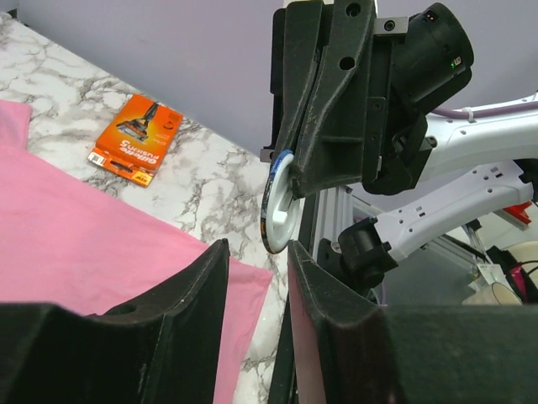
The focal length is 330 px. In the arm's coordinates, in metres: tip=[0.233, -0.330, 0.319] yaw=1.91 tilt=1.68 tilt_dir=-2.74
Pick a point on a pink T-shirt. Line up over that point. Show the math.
Pink T-shirt: pixel (79, 250)
Going straight down, the gripper lands at: (257, 247)
Offset right in the image ~ -0.121 m
Offset up in the image ~ 0.169 m
Image right, in the arm's axes = (cos(yaw), sin(yaw)) = (cos(1.91), sin(1.91)) = (-0.333, 0.943)
Image up, in the arm's axes = (-sin(yaw), cos(yaw)) = (-0.943, -0.333)
Move = offset right * image right + offset up * image up = -0.121 * (-0.333, 0.943) + 0.169 * (-0.943, -0.333) = (-0.119, -0.170) m
Target = tip + move = (0.233, -0.330) + (-0.119, -0.170) = (0.114, -0.500) m
Distance to move = sqrt((-0.119)**2 + (-0.170)**2) = 0.208 m
Lined up before the move (within 0.02 m)? 0.208 >= 0.02, so no
